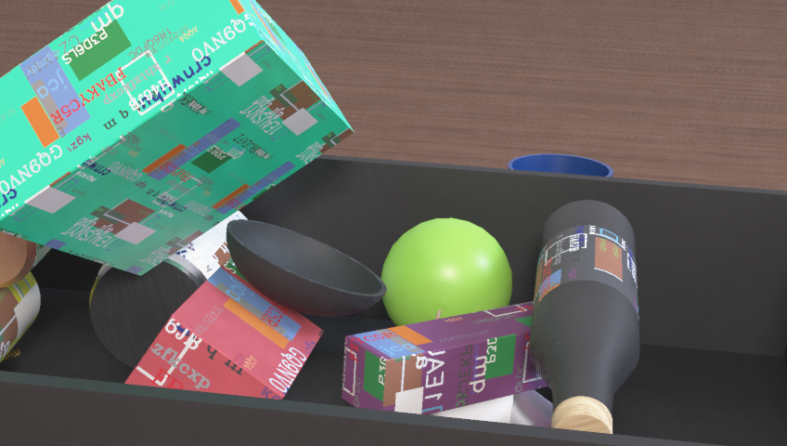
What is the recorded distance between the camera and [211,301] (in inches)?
29.12

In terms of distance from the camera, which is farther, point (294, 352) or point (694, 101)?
point (694, 101)

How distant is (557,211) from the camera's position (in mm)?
861

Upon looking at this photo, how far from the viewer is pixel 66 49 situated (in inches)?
26.09

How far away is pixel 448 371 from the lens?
2.567 ft

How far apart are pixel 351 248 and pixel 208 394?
38.7 cm

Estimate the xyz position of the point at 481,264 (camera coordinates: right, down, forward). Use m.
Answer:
(0.054, 0.025, 0.839)

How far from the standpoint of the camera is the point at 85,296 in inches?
39.77

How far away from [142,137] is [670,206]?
41.0 cm

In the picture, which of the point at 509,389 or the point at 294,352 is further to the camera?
the point at 509,389

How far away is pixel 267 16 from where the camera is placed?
2.511 ft

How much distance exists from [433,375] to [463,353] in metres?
0.023

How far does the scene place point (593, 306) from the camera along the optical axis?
2.393ft

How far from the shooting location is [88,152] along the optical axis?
652mm

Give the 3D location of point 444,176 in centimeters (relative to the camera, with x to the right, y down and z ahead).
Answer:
(3.5, -3.3, 95.0)

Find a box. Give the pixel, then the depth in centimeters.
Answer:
(442,362), 77.8 centimeters

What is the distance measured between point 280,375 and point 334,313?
0.069 m

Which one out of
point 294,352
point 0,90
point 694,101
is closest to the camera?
point 0,90
